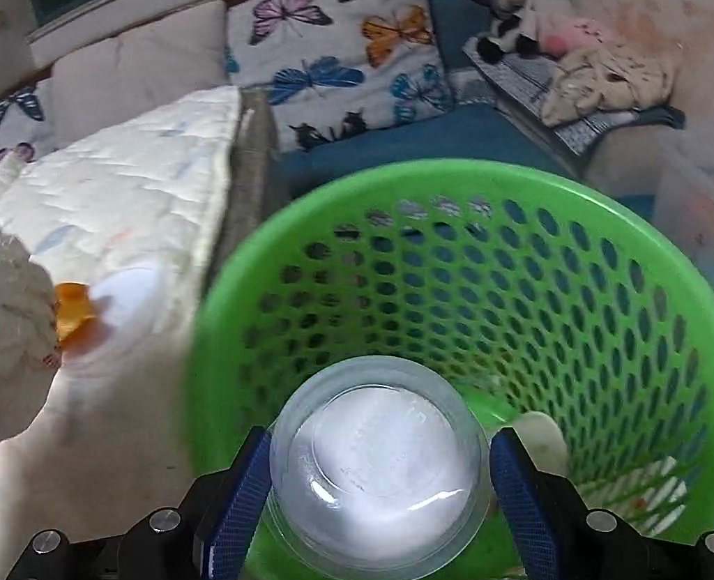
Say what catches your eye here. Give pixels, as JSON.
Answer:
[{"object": "clear plastic cup", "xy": [378, 469]}, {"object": "green mesh basket", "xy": [622, 265]}]

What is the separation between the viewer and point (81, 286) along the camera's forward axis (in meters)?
0.209

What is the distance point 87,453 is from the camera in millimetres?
155

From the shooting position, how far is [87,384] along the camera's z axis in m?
0.183

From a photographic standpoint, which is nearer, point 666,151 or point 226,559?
point 226,559

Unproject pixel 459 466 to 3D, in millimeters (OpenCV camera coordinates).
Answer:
(28, 48, 108)

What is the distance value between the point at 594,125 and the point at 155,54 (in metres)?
1.082

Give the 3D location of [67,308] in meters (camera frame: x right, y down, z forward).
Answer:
(-0.158, 0.007, 0.196)

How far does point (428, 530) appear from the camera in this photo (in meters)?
0.099

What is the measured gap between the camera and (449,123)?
42.51 inches

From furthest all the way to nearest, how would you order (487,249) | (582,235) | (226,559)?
(487,249) → (582,235) → (226,559)

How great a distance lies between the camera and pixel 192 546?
6.8 cm

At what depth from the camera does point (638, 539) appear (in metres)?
0.057

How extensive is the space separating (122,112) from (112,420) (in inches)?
44.59

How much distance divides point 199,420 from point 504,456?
118 mm

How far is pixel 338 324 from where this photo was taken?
29.8 cm

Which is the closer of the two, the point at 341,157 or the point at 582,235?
the point at 582,235

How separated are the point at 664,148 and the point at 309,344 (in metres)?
0.482
